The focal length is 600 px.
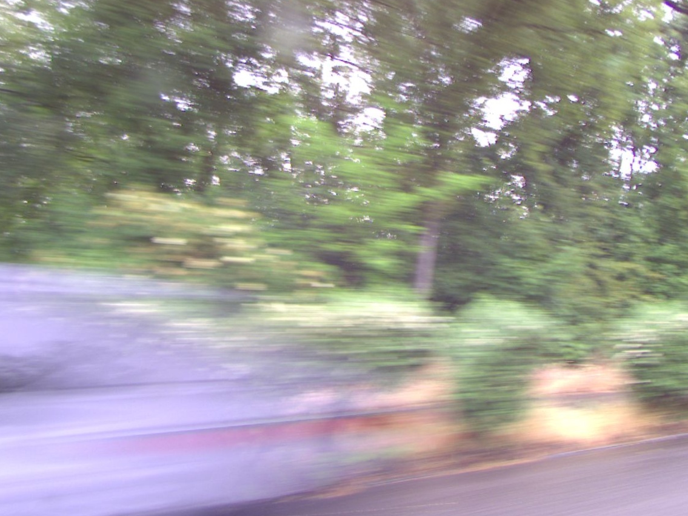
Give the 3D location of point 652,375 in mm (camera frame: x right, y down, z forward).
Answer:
(3861, 1412, 7436)

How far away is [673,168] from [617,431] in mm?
16850

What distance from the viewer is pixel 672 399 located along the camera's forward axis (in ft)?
27.8

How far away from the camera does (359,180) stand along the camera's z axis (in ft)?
43.6

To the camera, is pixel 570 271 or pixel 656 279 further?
pixel 656 279

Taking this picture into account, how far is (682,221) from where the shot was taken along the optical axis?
23568mm

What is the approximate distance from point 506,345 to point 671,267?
19777mm

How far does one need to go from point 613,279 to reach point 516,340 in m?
13.1

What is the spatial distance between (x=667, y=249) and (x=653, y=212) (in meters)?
1.37

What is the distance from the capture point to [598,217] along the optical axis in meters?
20.9

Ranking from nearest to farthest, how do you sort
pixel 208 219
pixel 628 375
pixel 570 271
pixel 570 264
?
pixel 628 375, pixel 208 219, pixel 570 264, pixel 570 271

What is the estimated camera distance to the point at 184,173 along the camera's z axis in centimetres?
1567

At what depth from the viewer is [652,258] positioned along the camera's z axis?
21580 millimetres

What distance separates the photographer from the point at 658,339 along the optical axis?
7400 millimetres

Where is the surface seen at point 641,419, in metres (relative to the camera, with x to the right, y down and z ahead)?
(3.89, 2.03, 7.73)

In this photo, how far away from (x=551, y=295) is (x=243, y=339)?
48.7ft

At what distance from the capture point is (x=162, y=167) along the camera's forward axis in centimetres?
1428

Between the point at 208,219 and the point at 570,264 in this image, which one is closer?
the point at 208,219

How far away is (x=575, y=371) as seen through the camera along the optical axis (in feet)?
43.3

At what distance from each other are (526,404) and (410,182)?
29.3 ft

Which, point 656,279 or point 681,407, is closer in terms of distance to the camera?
point 681,407

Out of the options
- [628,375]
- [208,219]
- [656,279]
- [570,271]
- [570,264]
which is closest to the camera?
[628,375]

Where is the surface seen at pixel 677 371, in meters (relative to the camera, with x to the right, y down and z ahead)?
(4.30, 1.40, 7.66)
